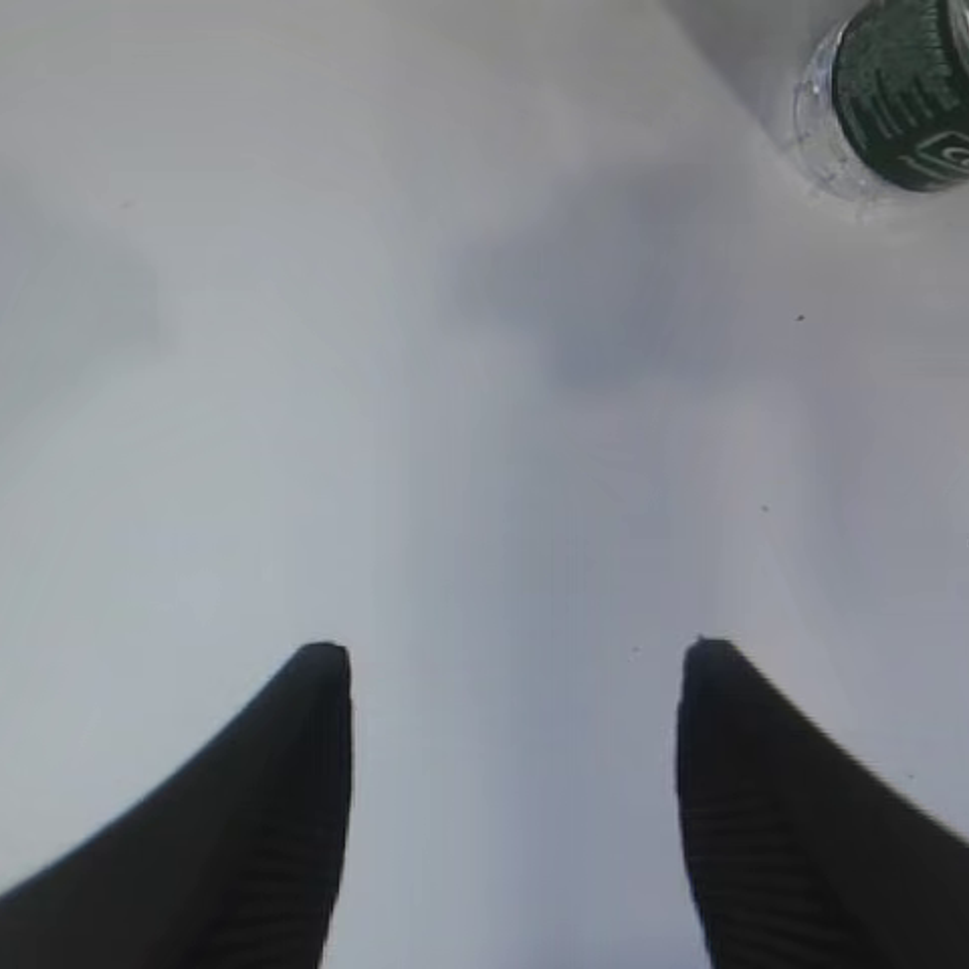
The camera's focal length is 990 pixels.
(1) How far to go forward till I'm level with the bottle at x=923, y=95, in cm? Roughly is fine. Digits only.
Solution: 16
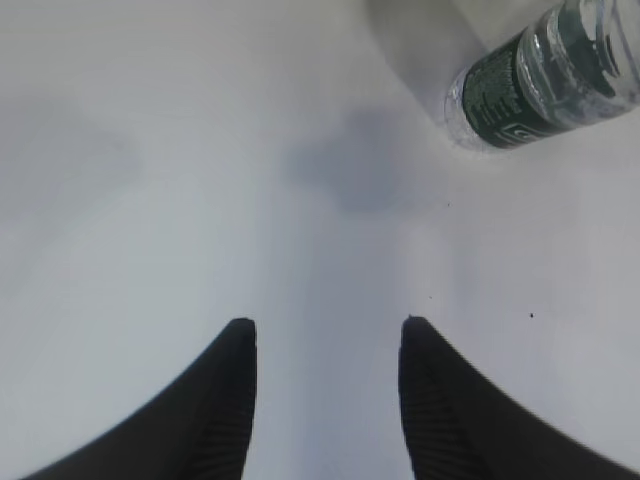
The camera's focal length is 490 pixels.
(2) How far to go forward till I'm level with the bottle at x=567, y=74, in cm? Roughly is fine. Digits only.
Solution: 13
